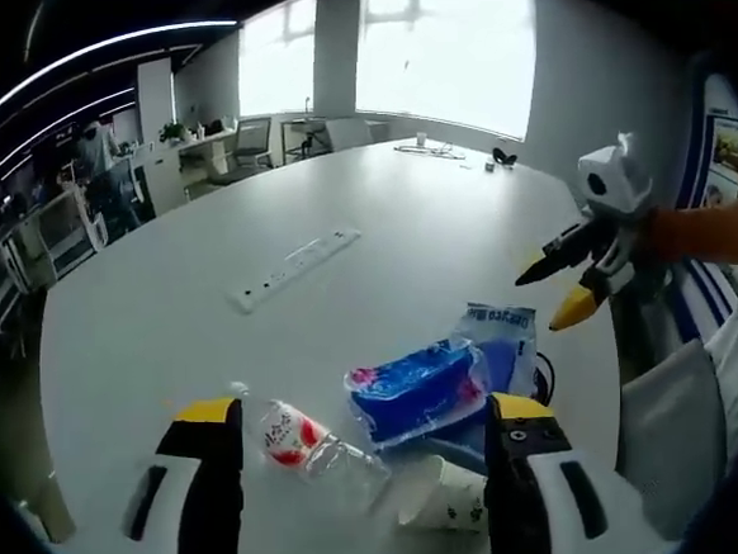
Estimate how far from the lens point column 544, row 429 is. About 6.8 cm.
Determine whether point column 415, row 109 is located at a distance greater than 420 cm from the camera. Nope.
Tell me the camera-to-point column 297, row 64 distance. About 249.9 cm.
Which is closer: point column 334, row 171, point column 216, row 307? Point column 216, row 307.
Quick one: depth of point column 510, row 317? About 31.5 cm.
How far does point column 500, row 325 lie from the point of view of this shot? About 31.6 cm.
